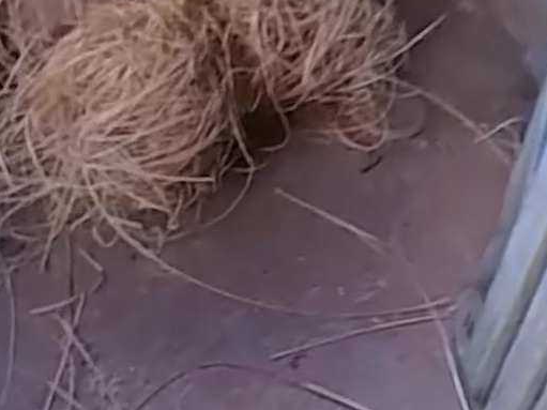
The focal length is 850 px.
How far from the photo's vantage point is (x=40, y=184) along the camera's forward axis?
39.11 inches

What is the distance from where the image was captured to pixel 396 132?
1.171m

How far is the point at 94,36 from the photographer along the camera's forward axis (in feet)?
3.158

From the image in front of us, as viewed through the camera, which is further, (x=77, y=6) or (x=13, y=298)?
(x=77, y=6)

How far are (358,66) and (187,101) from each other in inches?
11.75

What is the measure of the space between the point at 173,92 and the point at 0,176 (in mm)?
246

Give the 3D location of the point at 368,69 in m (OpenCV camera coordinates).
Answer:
(0.130, -0.186, 1.166)

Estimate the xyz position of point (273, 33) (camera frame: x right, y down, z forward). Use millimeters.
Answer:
(0, -222, 1098)

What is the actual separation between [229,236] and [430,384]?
0.295 metres

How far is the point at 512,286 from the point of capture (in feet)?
2.583

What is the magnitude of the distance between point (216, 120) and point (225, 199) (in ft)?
0.371

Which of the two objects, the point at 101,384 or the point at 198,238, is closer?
the point at 101,384

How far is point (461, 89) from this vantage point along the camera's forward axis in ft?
4.504

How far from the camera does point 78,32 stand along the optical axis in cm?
99.3

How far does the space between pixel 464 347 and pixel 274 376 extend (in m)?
0.206

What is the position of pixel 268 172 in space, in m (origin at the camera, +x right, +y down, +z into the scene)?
(-0.007, -0.042, 1.101)

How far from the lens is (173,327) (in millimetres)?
940

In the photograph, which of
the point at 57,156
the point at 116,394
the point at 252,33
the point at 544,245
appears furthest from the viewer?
the point at 252,33

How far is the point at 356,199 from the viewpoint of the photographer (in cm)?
108.7

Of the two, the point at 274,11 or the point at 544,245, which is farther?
the point at 274,11

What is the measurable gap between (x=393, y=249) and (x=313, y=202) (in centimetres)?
11.8

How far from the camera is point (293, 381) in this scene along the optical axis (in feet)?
3.016

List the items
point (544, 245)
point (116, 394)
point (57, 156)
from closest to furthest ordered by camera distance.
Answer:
point (544, 245) < point (116, 394) < point (57, 156)
